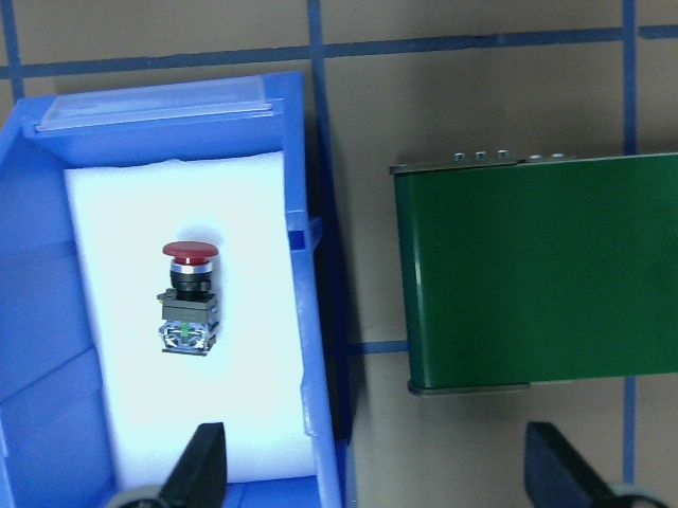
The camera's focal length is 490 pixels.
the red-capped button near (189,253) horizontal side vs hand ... left
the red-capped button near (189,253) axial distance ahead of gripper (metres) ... 0.19
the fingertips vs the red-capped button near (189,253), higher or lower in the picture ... lower
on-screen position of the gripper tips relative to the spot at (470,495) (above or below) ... above
